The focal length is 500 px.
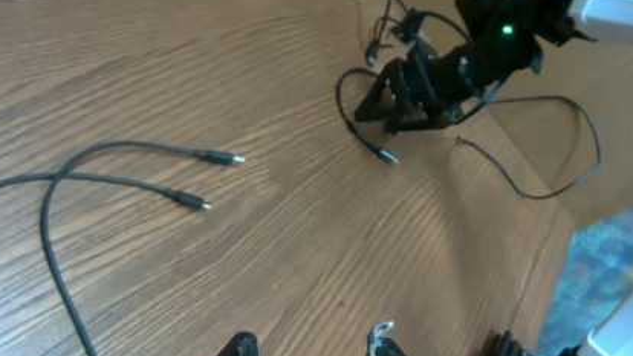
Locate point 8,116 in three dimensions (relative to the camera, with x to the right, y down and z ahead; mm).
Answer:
(-239, -47, 385)

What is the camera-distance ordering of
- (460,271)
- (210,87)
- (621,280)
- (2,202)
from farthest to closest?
1. (621,280)
2. (460,271)
3. (210,87)
4. (2,202)

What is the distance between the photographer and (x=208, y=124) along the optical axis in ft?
1.64

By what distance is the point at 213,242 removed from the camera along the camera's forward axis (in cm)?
43.8

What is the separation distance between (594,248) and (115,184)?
87.4 cm

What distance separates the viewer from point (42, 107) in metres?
0.41

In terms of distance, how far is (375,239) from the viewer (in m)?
0.56

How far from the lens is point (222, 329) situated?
40.3 centimetres

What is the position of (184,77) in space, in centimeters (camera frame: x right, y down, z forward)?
(-13.6, -10.4, 51.3)

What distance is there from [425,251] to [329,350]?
8.15 inches

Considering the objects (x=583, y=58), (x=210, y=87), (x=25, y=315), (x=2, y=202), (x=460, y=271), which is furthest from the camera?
(x=583, y=58)

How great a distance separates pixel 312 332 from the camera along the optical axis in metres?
0.45

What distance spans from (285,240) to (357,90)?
11.24 inches

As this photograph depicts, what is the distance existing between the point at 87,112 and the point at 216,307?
0.20 metres

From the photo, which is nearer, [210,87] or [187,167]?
[187,167]

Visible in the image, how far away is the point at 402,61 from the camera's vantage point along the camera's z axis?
1.884ft

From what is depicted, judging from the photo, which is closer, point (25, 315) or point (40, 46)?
point (25, 315)

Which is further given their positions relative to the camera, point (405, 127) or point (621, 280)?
point (621, 280)

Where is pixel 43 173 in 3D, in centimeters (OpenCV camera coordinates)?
(-20.8, -0.3, 37.8)

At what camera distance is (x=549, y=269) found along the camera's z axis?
0.77m

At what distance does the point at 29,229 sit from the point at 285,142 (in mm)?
273

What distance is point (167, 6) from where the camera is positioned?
0.55m

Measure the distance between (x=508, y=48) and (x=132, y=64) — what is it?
0.39m
